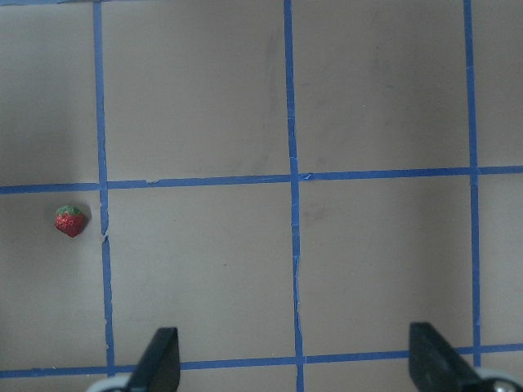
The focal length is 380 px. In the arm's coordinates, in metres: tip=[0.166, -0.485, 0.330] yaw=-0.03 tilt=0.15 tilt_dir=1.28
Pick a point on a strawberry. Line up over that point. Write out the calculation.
Strawberry: pixel (69, 220)
Spot straight below the gripper: (265, 253)
Gap right in the picture ≈ -0.235 m
Gap up in the picture ≈ 0.049 m
Picture right, in the arm's axes = (cos(yaw), sin(yaw)) = (cos(-0.03), sin(-0.03)) = (1.000, -0.030)
Picture up, in the arm's axes = (-sin(yaw), cos(yaw)) = (0.030, 1.000)
Move = gap right · picture right + gap up · picture up = -0.235 · (1.000, -0.030) + 0.049 · (0.030, 1.000) = (-0.234, 0.056) m
Target = tip + move = (0.166, -0.485) + (-0.234, 0.056) = (-0.068, -0.429) m
Distance to move = √((-0.234)² + 0.056²) = 0.241 m
Lined up to begin with (within 0.02 m)? 0.241 ≥ 0.02, so no
